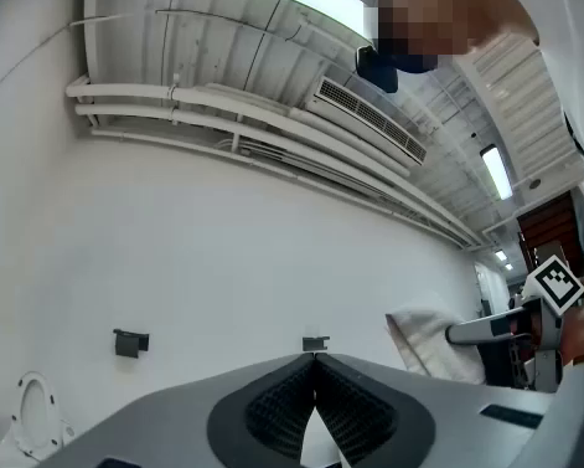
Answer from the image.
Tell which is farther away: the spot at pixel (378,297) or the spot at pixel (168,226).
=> The spot at pixel (378,297).
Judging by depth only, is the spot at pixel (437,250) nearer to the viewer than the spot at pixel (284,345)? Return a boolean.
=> False
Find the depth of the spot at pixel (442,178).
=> 2.33m.
